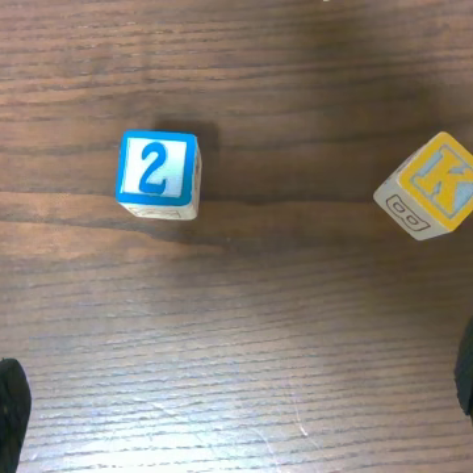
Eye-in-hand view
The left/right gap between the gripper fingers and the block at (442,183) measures 0.081 meters right.
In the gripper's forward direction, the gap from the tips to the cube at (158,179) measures 0.088 meters.
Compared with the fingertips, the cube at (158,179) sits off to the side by 0.030 meters left.
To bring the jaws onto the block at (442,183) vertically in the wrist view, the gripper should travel 0.020 meters up.
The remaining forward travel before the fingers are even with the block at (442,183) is 0.089 meters.
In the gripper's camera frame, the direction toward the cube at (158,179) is up.
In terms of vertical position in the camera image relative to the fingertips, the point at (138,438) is further down.
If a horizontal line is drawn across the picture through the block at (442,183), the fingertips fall below it.
